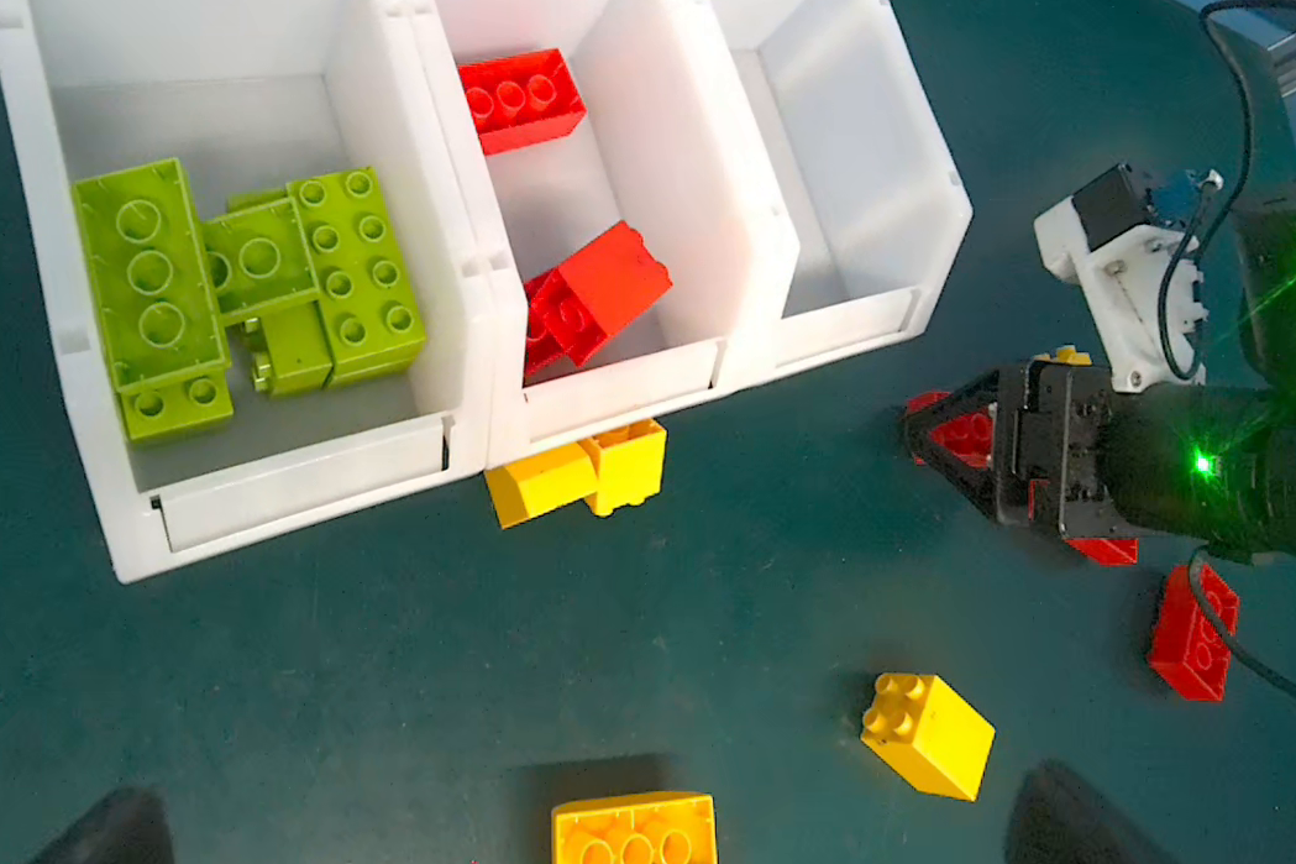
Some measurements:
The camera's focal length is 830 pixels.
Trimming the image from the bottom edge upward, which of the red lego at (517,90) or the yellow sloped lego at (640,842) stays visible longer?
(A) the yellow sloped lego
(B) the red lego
(B)
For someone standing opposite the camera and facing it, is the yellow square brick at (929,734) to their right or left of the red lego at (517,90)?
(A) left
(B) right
(A)
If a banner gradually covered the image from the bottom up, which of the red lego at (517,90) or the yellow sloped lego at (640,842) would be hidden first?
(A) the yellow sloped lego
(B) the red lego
(A)
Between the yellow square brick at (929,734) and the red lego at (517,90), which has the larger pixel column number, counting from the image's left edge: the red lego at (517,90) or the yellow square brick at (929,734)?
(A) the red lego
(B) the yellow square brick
(B)
